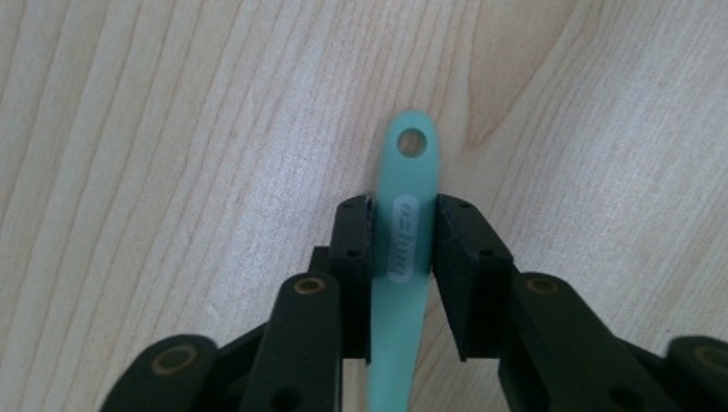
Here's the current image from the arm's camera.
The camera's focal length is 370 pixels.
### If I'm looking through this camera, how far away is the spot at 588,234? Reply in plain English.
The spot at 588,234 has a depth from the camera of 109 mm.

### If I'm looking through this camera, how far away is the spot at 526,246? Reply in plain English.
The spot at 526,246 has a depth from the camera of 110 mm.

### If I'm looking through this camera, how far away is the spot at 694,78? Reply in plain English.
The spot at 694,78 has a depth from the camera of 103 mm.

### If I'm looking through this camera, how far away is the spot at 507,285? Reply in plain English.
The spot at 507,285 has a depth from the camera of 71 mm.

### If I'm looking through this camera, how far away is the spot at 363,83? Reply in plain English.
The spot at 363,83 has a depth from the camera of 104 mm.

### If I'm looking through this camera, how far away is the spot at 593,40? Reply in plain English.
The spot at 593,40 has a depth from the camera of 102 mm.

